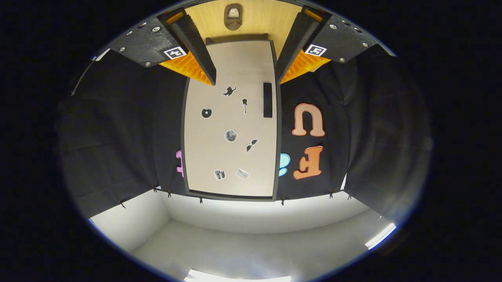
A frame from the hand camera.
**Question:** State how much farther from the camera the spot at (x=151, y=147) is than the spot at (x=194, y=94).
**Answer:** 49.7 cm

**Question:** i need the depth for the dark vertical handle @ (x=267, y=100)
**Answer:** 41.4 cm

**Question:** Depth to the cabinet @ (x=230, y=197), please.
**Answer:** 46.4 cm

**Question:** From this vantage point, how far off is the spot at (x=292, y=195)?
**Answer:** 106.1 cm

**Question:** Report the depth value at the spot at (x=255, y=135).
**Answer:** 44.5 cm

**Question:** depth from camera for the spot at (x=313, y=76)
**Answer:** 97.5 cm

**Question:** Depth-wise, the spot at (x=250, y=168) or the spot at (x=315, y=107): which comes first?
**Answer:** The spot at (x=250, y=168)

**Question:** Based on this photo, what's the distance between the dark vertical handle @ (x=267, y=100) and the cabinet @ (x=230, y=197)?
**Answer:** 44.7 cm

